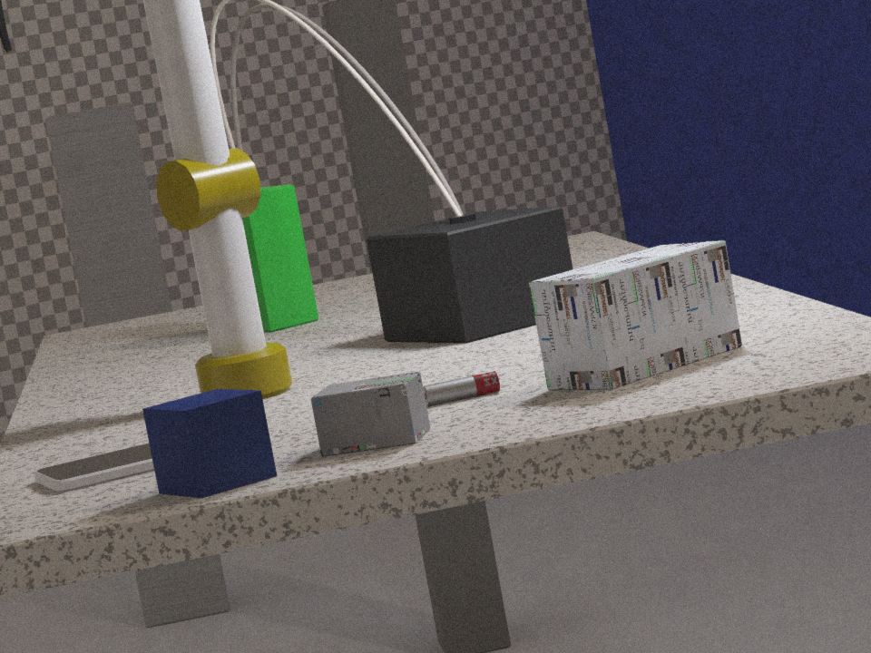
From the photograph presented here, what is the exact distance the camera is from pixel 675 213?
20.048 ft

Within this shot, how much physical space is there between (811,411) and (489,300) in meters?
0.52

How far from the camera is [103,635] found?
4.38 metres

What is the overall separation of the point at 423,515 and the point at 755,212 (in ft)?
7.72

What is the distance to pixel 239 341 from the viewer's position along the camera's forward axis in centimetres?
178.2

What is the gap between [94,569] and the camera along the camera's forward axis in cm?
137.7

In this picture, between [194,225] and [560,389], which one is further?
[194,225]

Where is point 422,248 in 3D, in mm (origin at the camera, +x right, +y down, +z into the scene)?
(-10, -62, 1910)

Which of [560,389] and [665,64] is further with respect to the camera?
[665,64]

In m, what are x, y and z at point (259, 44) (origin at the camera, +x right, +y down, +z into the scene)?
(-0.414, -0.661, 5.636)

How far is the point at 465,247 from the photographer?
1885mm

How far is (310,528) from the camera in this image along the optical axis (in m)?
1.39

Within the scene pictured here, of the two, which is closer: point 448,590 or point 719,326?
point 719,326

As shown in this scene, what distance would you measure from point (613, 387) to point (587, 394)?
17 mm

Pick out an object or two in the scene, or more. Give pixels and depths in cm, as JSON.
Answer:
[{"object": "battery", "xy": [461, 388], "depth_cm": 159.5}, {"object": "cube", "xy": [210, 443], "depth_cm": 140.7}]

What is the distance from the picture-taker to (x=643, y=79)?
240.09 inches

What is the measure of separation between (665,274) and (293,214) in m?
0.72

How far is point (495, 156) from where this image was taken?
19.810 ft
